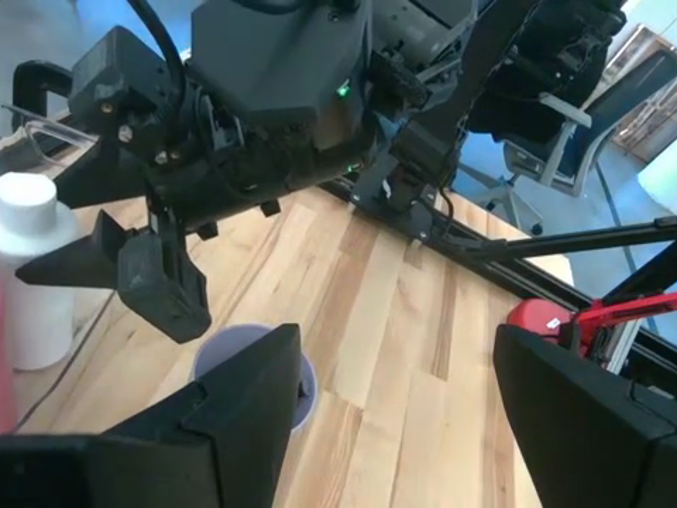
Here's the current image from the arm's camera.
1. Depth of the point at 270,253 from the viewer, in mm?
529 mm.
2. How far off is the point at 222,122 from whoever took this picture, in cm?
24.1 cm.
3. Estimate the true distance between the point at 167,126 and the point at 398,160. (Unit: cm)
43.4 cm.
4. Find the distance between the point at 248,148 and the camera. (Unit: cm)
24.0 cm.
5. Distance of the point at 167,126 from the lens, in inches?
8.4 in.
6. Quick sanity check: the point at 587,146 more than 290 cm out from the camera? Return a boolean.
False
